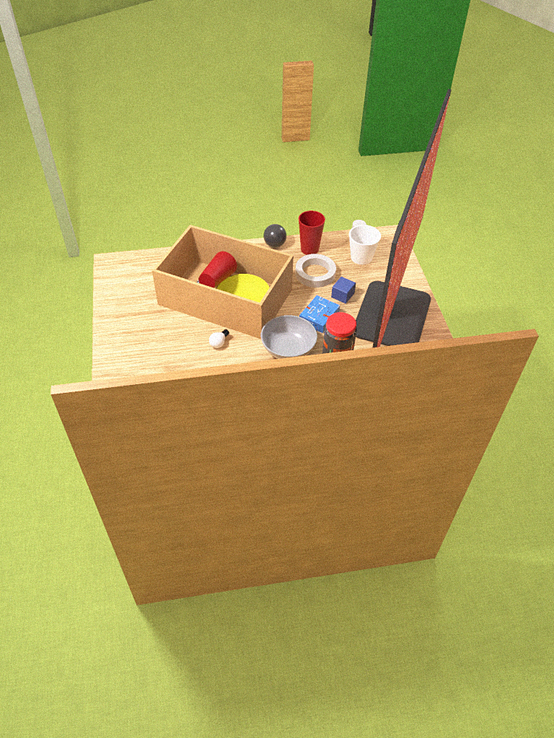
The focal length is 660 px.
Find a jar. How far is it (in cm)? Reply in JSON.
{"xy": [339, 333], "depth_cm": 149.2}
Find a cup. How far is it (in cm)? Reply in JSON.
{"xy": [218, 269], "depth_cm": 170.3}
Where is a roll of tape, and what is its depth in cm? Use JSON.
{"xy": [315, 279], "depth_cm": 178.7}
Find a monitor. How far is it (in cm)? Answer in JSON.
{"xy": [407, 298], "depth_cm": 176.5}
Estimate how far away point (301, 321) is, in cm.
166.5
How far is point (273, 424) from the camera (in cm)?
137.0
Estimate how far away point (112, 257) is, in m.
1.870
